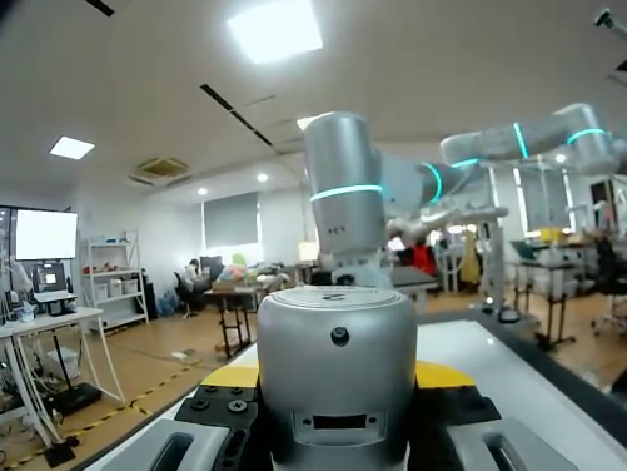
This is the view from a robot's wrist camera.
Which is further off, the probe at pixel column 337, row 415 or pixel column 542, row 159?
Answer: pixel column 542, row 159
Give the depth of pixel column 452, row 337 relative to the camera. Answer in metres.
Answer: 0.53 m
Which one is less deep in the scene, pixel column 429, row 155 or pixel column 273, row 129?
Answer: pixel column 273, row 129
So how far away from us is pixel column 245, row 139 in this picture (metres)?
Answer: 3.48 m
